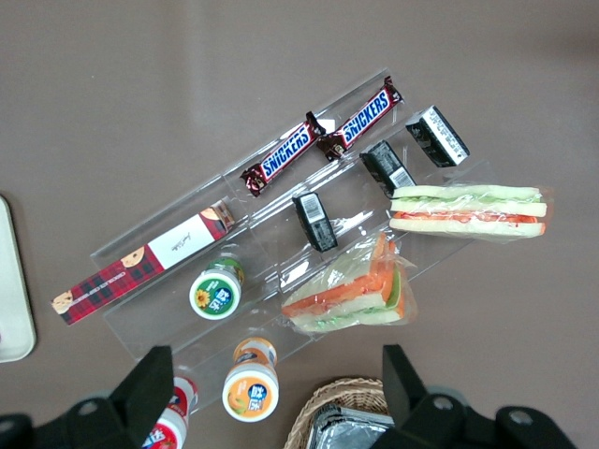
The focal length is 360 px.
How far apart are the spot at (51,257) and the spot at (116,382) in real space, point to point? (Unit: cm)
My estimate is 22.2 centimetres.
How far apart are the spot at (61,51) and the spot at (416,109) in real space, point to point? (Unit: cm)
My estimate is 52.9 centimetres.
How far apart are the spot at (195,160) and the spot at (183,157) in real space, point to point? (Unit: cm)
My estimate is 1.7 centimetres.
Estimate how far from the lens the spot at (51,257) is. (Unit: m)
It's about 0.546 metres away.
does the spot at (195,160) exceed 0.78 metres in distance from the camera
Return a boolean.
False
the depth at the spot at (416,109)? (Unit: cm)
About 55.2 centimetres.
